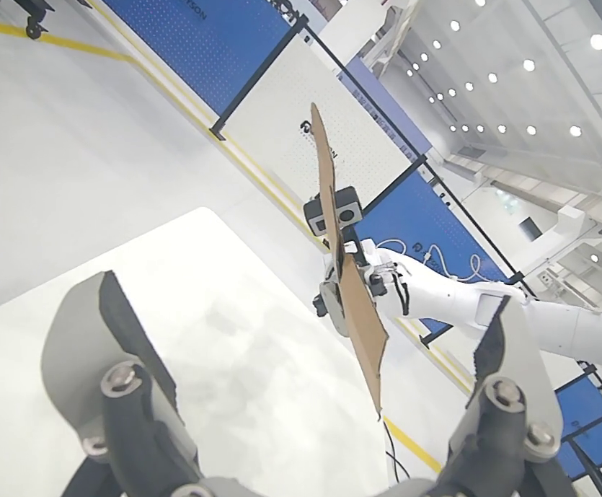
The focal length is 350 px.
How much distance separates the camera from the blue panels @ (221, 32)? Give it in meters. -> From where the picture was taken, the blue panels @ (221, 32) is about 2.93 metres away.
Compute the depth of point (58, 384) in camera coordinates. Give it in meters. -> The distance from the camera to point (58, 384) is 0.08 metres.
Depth reading at point (102, 236)? Give it in meters. -> Along the camera's viewing axis, point (102, 236) is 1.37 metres out.
Kindly provide the distance between point (58, 384) and the blue panels @ (221, 32). Give it in meters. -> The direct distance between point (58, 384) and the blue panels @ (221, 32) works out to 3.41 metres.
Compute the depth of point (355, 127) in camera coordinates. Give it in meters. -> The z-distance from the camera to point (355, 127) is 2.95 metres.
Which has more distance from the camera: point (532, 249) or point (543, 454)? -> In this photo, of point (543, 454) and point (532, 249), the more distant one is point (532, 249).
